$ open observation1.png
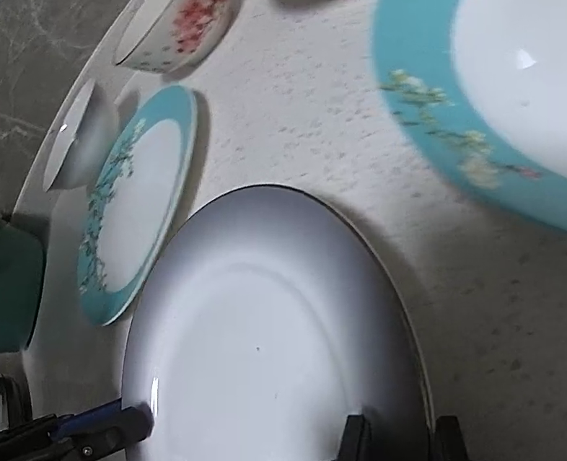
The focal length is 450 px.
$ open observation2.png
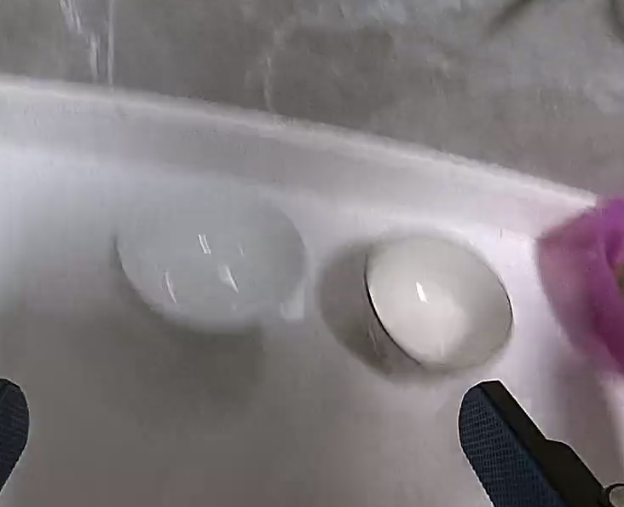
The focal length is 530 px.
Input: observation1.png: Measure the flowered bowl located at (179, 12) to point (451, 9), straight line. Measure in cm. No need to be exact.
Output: roughly 20cm
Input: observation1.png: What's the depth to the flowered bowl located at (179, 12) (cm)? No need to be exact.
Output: roughly 29cm
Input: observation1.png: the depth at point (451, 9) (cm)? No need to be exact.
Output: roughly 16cm
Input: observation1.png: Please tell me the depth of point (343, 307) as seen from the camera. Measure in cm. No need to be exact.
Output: roughly 14cm
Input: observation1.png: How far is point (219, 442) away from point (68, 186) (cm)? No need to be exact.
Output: roughly 30cm
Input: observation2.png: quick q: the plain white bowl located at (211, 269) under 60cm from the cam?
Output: yes
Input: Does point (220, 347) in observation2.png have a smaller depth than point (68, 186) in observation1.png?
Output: yes
